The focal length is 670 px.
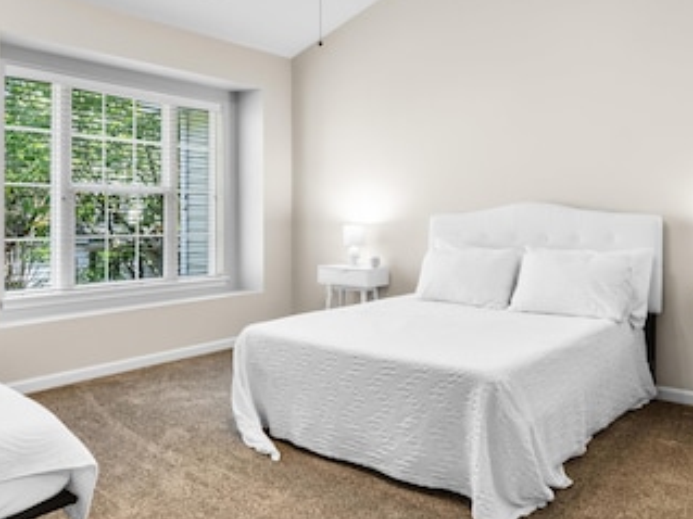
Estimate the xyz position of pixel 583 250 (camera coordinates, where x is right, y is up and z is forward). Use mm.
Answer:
(1346, 63, 4058)

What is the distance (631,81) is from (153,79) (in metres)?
3.06

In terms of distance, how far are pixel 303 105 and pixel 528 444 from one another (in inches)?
140

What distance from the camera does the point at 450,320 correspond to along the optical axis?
3459 millimetres

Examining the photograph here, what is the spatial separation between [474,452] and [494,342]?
631 millimetres

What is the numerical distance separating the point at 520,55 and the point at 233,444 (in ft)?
9.75

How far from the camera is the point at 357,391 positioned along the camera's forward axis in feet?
9.09

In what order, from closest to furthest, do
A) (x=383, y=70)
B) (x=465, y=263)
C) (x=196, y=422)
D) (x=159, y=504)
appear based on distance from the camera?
(x=159, y=504), (x=196, y=422), (x=465, y=263), (x=383, y=70)

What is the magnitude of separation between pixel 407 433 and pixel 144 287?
263 cm

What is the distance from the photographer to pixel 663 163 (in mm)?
3936

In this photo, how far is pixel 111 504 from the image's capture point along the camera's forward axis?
2390 millimetres

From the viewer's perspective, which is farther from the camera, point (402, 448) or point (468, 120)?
point (468, 120)

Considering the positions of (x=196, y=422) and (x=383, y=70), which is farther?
(x=383, y=70)

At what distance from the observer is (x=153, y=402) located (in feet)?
11.7

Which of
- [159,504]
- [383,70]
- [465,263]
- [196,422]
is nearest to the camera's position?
[159,504]

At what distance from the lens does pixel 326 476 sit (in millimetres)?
2732

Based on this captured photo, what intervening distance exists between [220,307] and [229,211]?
823 millimetres

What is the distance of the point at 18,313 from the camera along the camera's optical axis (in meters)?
3.84

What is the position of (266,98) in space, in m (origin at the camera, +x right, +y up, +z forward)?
(-0.64, 1.27, 5.13)

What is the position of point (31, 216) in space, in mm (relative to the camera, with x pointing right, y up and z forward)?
(-1955, 267, 3928)

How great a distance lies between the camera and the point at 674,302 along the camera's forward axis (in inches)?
156

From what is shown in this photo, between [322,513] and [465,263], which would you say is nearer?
[322,513]

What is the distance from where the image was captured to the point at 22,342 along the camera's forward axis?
3634 mm
